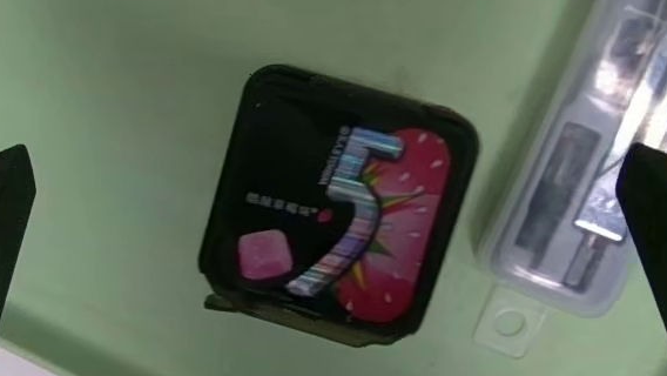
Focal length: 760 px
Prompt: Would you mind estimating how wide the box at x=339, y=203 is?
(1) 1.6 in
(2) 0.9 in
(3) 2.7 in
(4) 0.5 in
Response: (1) 1.6 in

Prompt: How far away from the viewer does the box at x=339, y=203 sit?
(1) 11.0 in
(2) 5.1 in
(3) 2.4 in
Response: (2) 5.1 in

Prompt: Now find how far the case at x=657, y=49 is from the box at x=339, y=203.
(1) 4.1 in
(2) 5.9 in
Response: (1) 4.1 in

